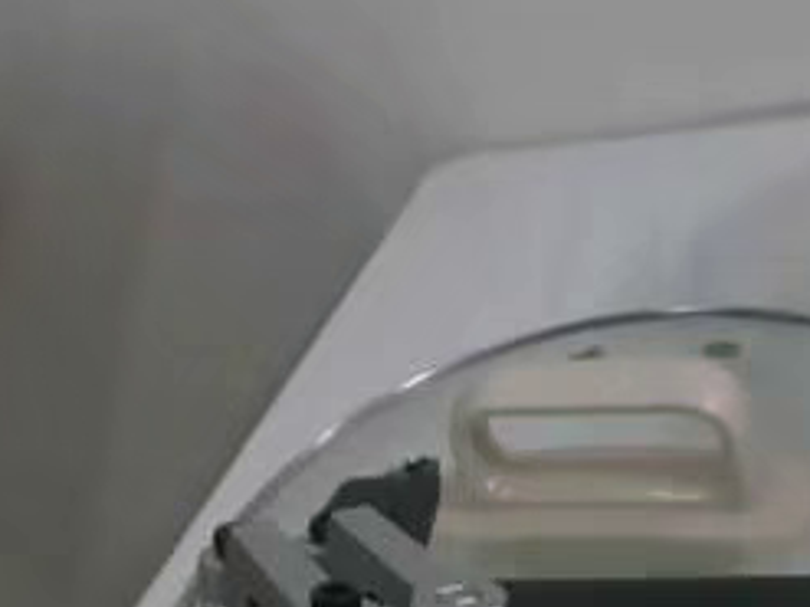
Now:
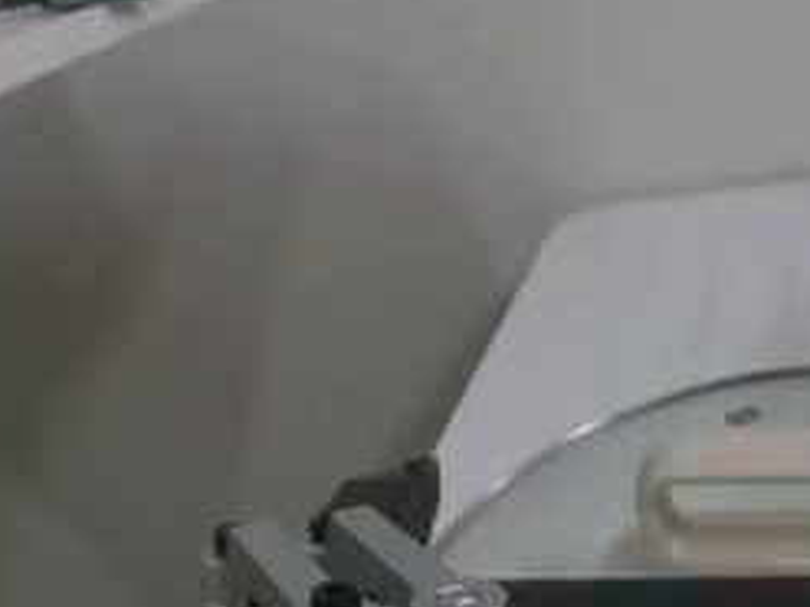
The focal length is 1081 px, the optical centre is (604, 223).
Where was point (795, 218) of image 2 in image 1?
[667, 168]
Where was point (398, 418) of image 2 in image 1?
[273, 374]
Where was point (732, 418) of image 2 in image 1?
[575, 357]
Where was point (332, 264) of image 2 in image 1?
[203, 214]
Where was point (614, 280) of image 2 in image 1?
[481, 228]
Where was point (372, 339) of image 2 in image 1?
[245, 293]
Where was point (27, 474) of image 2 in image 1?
out of view
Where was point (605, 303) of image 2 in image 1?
[468, 250]
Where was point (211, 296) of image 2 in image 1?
[76, 248]
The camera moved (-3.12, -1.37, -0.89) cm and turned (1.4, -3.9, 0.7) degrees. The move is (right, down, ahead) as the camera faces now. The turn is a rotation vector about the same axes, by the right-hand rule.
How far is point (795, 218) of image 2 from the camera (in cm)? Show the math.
Match in image 1: (667, 168)
Lens distortion: small
With the camera's turn undone = (667, 168) rotated by (-1.4, 3.9, -0.7) degrees = (741, 193)
Disparity in x = 741 - 795 = -54 px
Pixels from centre = 741 - 604 = 137 px
Depth = (focal length × move right - pixels from centre × move ahead) / disparity = (1081 × (-3.12) - 137 × (-0.89)) / (-54) = (-3372.72 - (-121.93)) / (-54) = -3250.79 / (-54) = 60.2 cm
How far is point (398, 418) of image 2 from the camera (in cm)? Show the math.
Match in image 1: (273, 374)
Lens distortion: small
With the camera's turn undone = (273, 374) rotated by (-1.4, 3.9, -0.7) degrees = (353, 402)
Disparity in x = 353 - 398 = -45 px
Pixels from centre = 353 - 604 = -251 px
Depth = (focal length × move right - pixels from centre × move ahead) / disparity = (1081 × (-3.12) - (-251) × (-0.89)) / (-45) = (-3372.72 - 223.39) / (-45) = -3596.11 / (-45) = 79.9 cm
